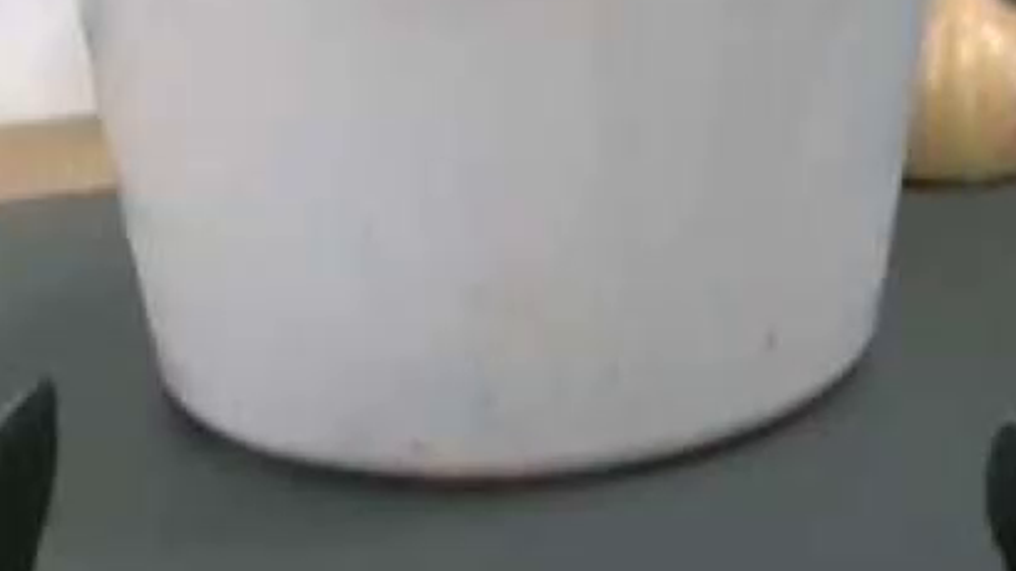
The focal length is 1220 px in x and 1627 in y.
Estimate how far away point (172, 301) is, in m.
0.289
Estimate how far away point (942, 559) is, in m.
0.232
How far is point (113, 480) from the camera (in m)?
0.290
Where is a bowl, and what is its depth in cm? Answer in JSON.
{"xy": [503, 162], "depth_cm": 24.1}
